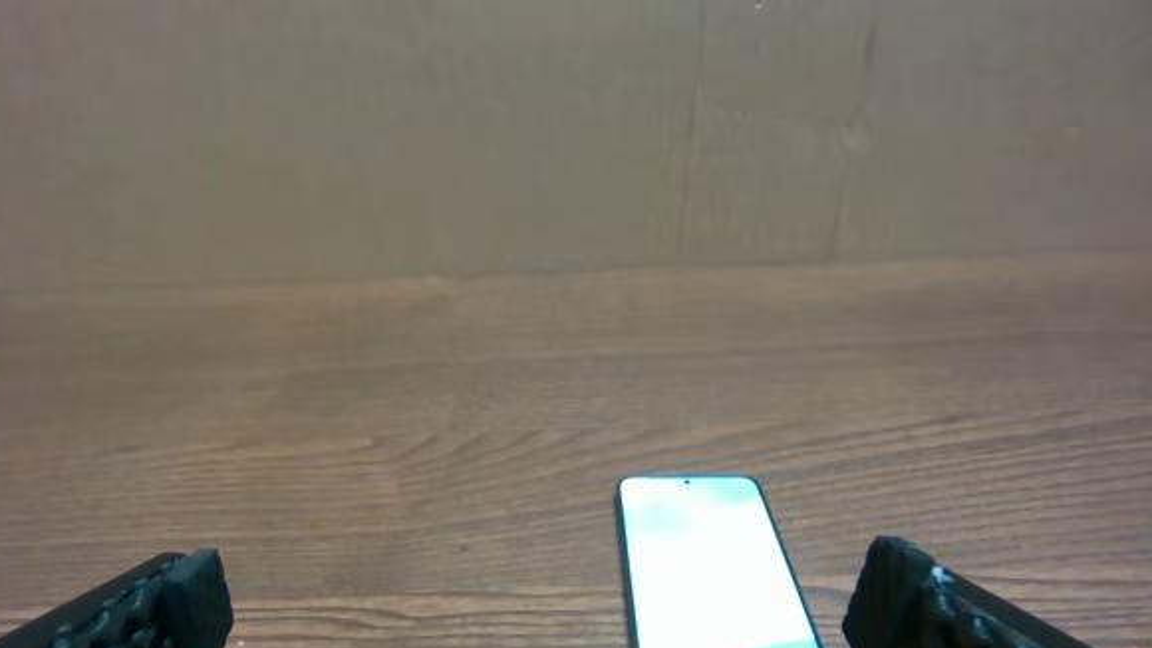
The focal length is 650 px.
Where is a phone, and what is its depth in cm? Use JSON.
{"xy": [725, 645], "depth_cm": 26.9}
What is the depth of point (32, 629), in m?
0.068
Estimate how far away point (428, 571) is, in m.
0.311
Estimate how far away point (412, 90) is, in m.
0.549
